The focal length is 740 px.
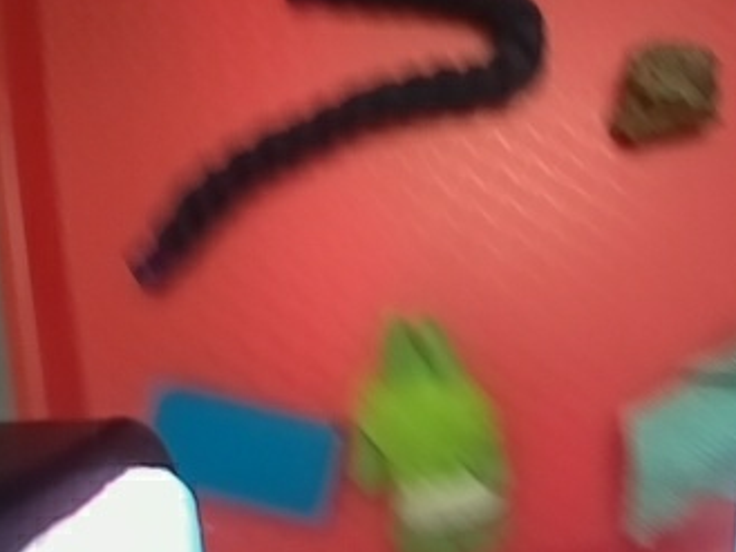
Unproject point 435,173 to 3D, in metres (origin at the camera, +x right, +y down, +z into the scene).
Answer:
(0.023, -0.035, 0.253)

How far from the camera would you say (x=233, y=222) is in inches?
10.18

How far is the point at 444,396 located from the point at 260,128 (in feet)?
0.358

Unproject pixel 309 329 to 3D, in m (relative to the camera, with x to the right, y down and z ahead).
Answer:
(-0.020, 0.018, 0.255)

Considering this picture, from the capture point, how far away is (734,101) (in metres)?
0.245

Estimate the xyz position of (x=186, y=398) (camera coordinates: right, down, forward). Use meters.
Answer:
(-0.059, 0.040, 0.252)

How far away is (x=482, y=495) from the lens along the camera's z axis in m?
0.230

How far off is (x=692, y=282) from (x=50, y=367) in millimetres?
216

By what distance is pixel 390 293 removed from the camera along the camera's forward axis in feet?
0.830

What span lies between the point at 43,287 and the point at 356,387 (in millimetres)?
109

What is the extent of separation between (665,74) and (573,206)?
5.4 cm

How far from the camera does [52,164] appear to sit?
26.5 centimetres

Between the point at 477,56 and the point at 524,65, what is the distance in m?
0.018

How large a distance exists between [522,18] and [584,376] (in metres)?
0.124

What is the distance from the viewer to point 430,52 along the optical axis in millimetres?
254

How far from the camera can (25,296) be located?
25.1 centimetres

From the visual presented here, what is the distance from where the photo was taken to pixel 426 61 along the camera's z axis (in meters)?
0.254

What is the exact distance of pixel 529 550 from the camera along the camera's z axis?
0.808ft
